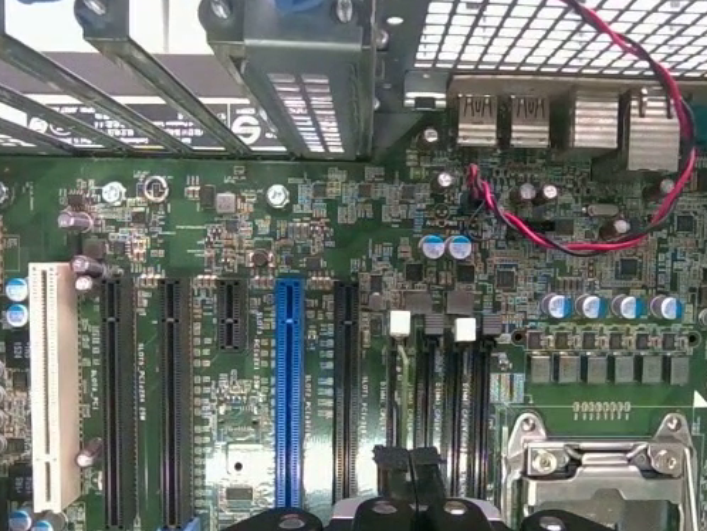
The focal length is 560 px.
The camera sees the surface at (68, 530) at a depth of 207 millimetres.
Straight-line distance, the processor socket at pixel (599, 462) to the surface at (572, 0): 164 millimetres.
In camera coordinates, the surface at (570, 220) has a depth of 201 millimetres.
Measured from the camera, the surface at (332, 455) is 203 millimetres away.
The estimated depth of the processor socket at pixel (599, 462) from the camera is 196 millimetres.
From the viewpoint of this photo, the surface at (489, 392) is 201 millimetres away.
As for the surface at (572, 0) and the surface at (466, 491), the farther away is the surface at (466, 491).
